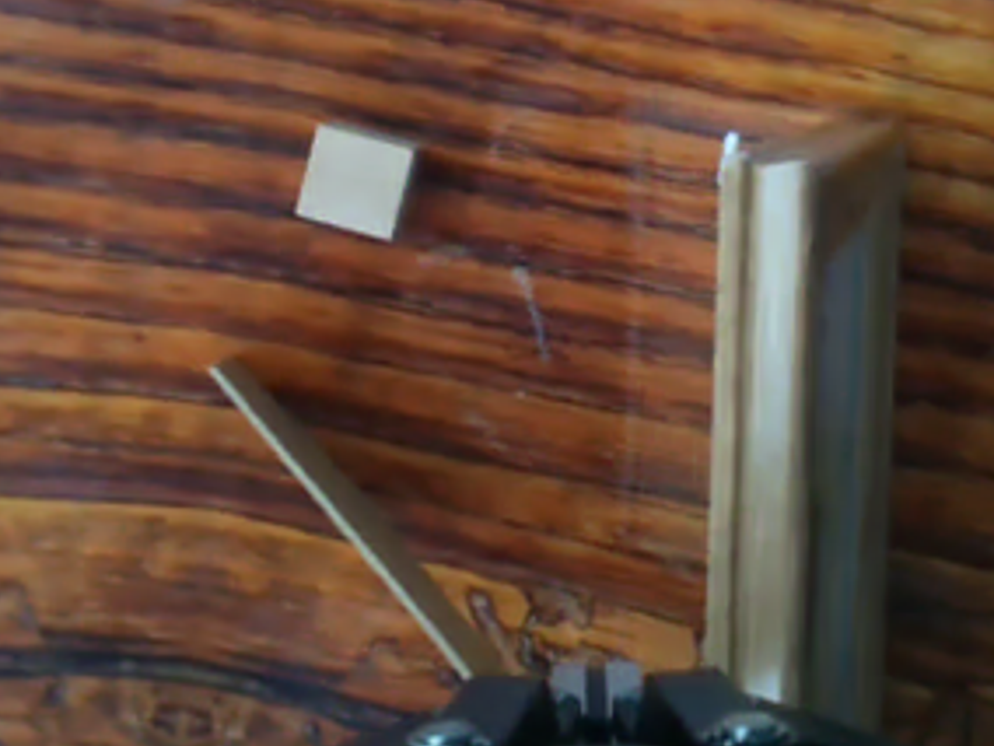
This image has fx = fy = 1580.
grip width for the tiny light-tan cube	1.2 in
